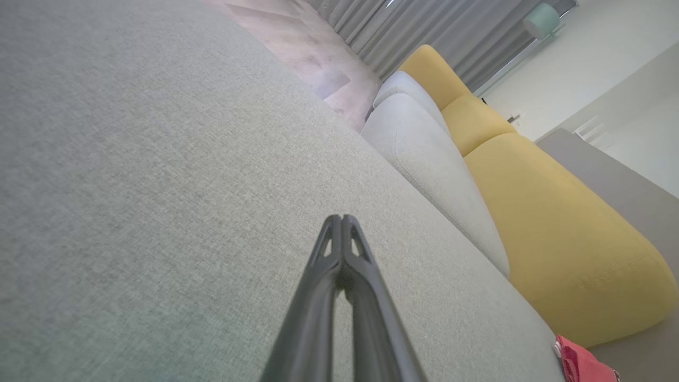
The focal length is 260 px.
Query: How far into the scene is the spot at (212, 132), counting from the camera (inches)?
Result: 7.6 in
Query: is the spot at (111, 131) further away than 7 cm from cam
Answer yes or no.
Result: yes
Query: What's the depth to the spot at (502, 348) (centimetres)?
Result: 30.0 cm
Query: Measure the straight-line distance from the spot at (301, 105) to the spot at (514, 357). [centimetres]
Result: 41.3 cm
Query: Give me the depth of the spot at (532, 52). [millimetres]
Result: 2674 mm
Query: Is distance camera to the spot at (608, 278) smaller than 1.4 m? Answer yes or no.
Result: yes
